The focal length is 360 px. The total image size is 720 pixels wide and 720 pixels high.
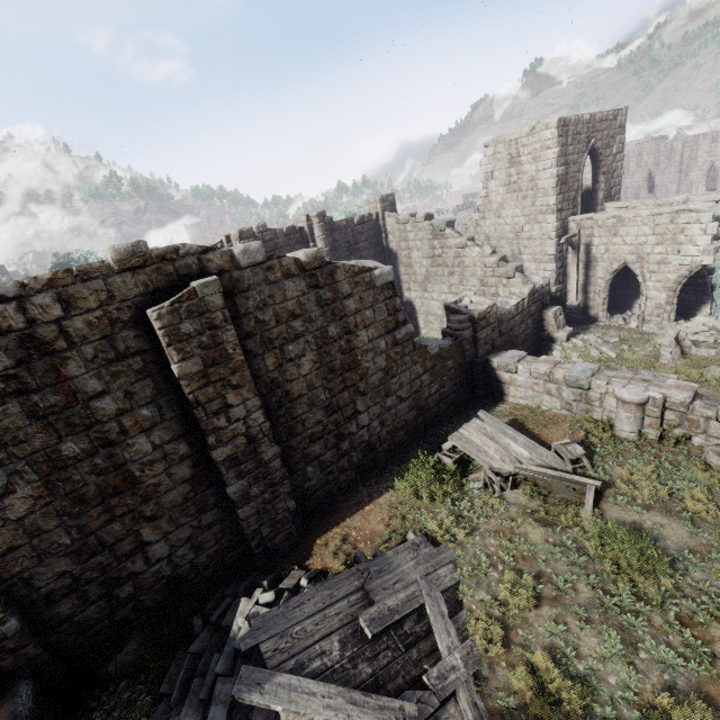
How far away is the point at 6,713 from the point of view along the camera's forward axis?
216 inches

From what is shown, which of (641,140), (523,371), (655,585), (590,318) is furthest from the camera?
(641,140)

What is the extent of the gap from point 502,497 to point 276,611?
589cm

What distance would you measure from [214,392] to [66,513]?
3206 millimetres

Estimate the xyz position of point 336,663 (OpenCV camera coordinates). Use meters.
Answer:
(-0.35, 4.60, 5.46)

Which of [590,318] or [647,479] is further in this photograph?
[590,318]

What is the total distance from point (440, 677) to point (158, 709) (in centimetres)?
485

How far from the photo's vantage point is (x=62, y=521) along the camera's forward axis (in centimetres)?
639

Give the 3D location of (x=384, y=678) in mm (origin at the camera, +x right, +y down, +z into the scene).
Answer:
(365, 4807, 5426)

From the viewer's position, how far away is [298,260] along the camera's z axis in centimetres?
827

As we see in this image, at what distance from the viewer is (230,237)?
15.9 m

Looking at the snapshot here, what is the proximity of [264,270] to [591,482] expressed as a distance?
8.68m

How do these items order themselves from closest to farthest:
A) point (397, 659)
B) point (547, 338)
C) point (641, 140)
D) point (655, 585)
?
point (397, 659), point (655, 585), point (547, 338), point (641, 140)

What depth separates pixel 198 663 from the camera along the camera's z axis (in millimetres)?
6426

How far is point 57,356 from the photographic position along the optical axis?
5.88 meters

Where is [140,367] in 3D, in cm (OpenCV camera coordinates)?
(-407, 14, 666)

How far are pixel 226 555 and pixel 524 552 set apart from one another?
6.71 meters

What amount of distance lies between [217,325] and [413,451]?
7429 millimetres

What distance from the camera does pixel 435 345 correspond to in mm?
11852

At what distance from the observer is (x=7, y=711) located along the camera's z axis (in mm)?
5578

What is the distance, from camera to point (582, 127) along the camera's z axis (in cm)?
1755

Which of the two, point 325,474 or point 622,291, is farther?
point 622,291

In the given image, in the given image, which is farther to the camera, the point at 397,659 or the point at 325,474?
the point at 325,474
